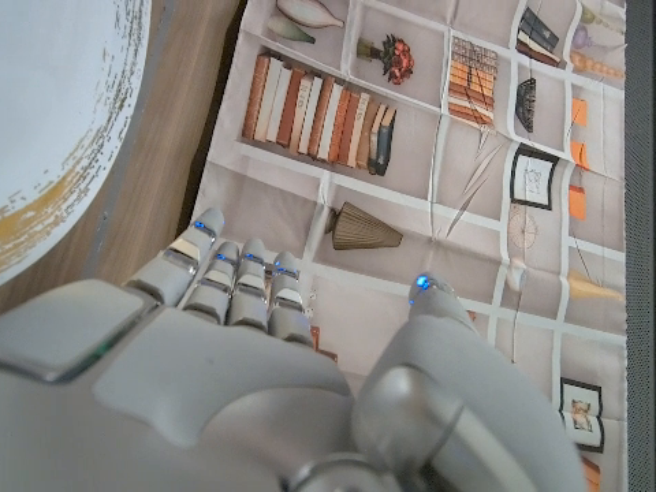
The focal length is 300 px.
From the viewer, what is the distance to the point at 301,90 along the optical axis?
0.52 metres

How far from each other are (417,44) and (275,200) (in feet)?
1.34

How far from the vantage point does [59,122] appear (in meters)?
0.16

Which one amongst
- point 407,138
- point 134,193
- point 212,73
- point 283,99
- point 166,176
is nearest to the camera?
point 134,193

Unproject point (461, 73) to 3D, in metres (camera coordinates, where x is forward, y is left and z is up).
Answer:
(0.627, -0.260, 0.315)

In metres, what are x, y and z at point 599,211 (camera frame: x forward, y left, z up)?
(0.673, -0.560, 0.066)

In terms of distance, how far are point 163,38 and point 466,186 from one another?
525mm

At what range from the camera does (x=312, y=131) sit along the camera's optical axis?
520mm

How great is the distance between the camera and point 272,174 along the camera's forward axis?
1.588 feet

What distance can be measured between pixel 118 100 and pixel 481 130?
614 mm

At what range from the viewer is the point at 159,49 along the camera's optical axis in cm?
26.4

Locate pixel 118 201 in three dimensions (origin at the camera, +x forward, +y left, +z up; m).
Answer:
(0.247, 0.179, 0.035)

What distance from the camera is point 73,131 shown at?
0.17m

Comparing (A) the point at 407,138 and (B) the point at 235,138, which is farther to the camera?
(A) the point at 407,138

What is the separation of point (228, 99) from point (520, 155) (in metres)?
0.56

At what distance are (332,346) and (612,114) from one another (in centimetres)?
78.9

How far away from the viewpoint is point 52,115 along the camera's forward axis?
152mm

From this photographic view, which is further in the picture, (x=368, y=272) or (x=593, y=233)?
(x=593, y=233)

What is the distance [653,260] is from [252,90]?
5.020 feet

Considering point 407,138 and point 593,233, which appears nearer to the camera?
point 407,138

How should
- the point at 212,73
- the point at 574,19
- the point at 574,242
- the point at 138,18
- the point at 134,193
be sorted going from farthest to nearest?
the point at 574,19 → the point at 574,242 → the point at 212,73 → the point at 134,193 → the point at 138,18

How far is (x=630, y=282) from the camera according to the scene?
1256mm

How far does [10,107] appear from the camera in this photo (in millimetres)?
127
